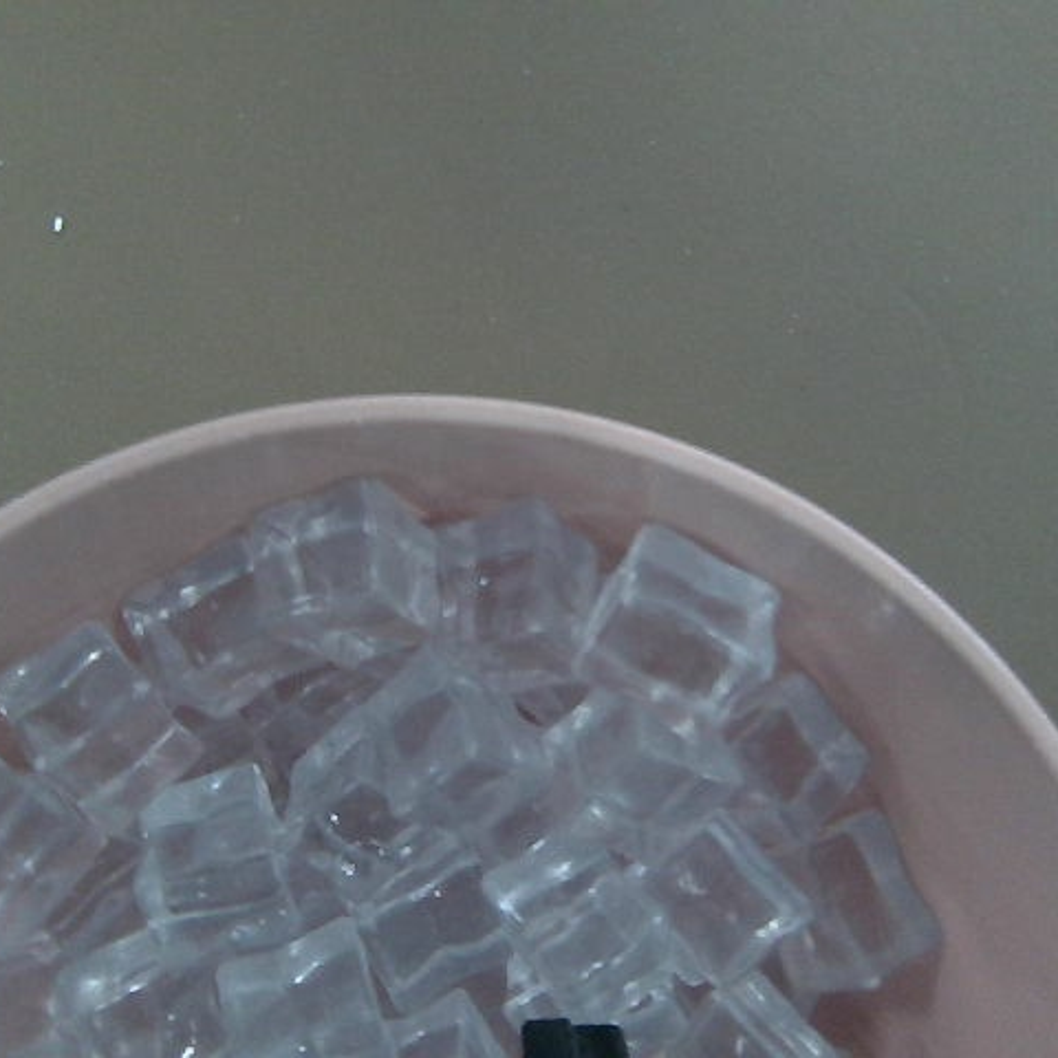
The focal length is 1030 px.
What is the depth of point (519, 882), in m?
0.164
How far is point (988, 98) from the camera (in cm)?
24.1
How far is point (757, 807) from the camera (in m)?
0.172
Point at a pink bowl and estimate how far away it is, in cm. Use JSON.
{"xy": [1056, 959], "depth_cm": 17.8}
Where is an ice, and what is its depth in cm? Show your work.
Position in the image: (95, 728)
Opposite edges: (33, 654), (151, 794)
Span in the image = sqrt((151 - 33)**2 + (794 - 654)**2) = 183 px
Real span ~ 2.9 cm
Depth = focal length * real span / span in the image = 1030 * 2.9 / 183 = 16.3 cm
